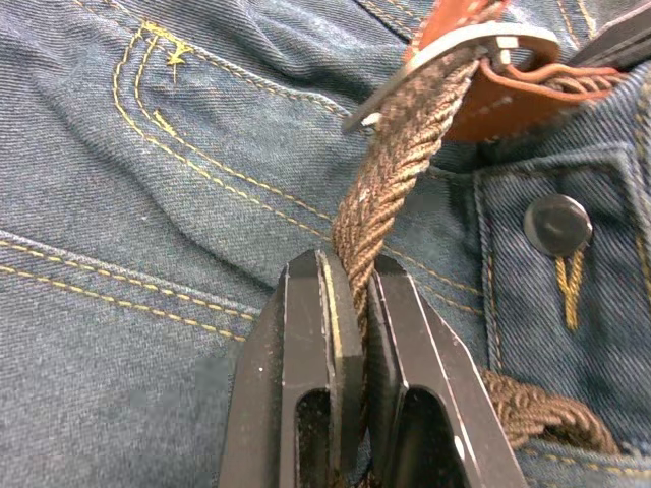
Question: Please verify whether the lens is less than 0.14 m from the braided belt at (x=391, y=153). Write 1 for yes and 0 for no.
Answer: 1

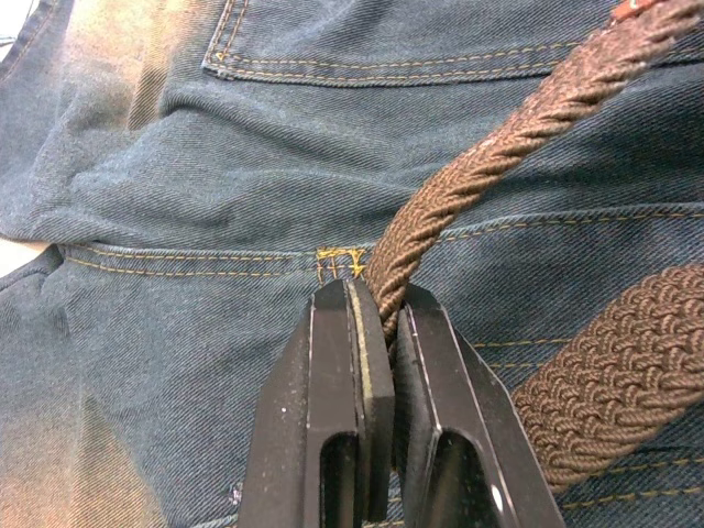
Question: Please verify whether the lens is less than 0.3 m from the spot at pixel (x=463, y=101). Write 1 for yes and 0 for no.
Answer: 1

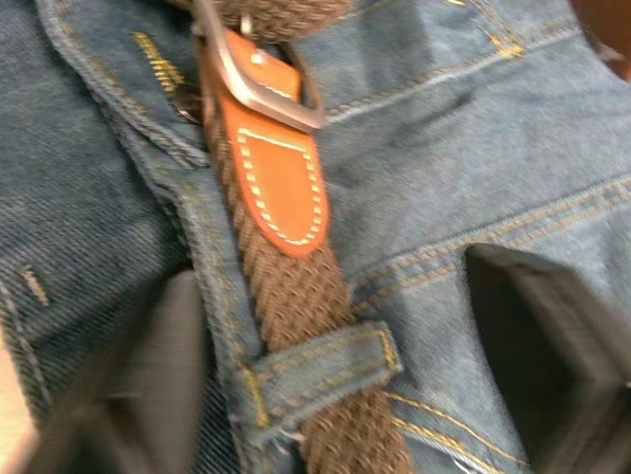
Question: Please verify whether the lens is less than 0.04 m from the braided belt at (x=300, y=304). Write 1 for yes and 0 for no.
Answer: 0

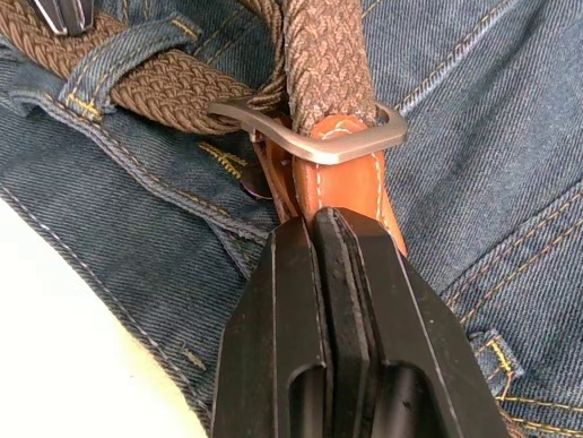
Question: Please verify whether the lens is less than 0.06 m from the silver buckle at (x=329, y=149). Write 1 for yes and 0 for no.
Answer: 0

